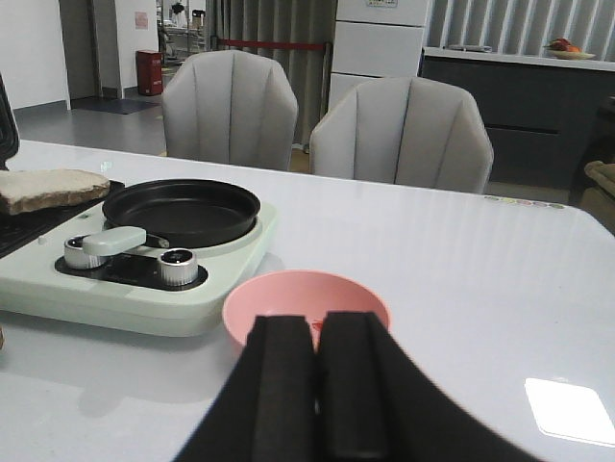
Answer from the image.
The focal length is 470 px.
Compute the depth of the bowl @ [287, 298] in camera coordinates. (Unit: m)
approximately 0.421 m
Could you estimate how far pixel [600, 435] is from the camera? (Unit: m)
approximately 0.350 m
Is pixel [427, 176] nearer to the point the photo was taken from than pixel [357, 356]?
no
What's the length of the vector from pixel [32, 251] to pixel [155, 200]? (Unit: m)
approximately 0.158 m
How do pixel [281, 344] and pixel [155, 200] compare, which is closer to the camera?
pixel [281, 344]
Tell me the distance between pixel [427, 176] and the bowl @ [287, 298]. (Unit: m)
approximately 0.950 m
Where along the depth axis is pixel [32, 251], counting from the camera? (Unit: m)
approximately 0.427 m
